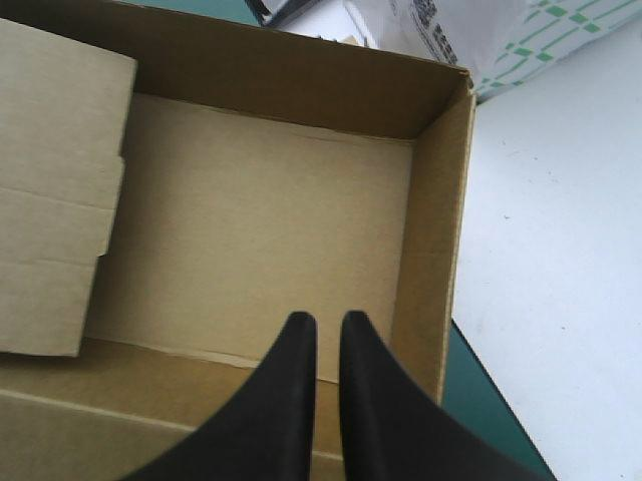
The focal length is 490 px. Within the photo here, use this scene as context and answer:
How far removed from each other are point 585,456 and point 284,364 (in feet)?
1.117

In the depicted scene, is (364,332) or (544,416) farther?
(544,416)

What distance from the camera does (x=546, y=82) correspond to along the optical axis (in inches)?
15.16

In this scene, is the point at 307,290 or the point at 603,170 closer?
the point at 307,290

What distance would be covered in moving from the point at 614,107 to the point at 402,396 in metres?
0.385

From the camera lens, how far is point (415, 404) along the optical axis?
0.261ft

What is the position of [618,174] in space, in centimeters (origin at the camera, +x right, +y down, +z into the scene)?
(22.3, -3.2, 37.4)

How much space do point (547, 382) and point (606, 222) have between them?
124 millimetres

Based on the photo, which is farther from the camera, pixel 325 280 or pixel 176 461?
pixel 325 280

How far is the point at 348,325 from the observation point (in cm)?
10.9

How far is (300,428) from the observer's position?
0.075 m

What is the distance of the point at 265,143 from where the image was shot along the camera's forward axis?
1.100 feet

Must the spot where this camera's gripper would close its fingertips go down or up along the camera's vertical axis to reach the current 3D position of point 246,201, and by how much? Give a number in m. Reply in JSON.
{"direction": "up", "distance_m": 0.042}

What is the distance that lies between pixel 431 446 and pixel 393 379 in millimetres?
20

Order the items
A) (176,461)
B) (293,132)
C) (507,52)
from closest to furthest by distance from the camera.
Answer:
1. (176,461)
2. (507,52)
3. (293,132)

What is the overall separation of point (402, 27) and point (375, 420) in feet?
1.046

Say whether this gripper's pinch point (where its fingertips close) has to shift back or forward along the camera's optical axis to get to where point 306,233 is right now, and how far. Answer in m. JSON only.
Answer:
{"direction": "forward", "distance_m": 0.202}

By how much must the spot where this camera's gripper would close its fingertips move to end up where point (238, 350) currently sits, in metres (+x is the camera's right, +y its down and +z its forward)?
(-0.052, 0.051, 0.189)

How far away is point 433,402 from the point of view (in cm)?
8.0

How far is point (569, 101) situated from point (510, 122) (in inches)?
1.92

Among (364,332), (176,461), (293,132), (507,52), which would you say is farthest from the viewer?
(293,132)

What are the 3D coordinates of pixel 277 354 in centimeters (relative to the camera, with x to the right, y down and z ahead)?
(-0.8, 2.7, 9.6)

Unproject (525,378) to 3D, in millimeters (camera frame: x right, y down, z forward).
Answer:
(144, 113, 350)

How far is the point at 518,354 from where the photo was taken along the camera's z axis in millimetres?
352

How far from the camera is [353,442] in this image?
3.54 inches

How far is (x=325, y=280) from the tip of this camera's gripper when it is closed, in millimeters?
196

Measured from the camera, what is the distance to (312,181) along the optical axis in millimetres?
330
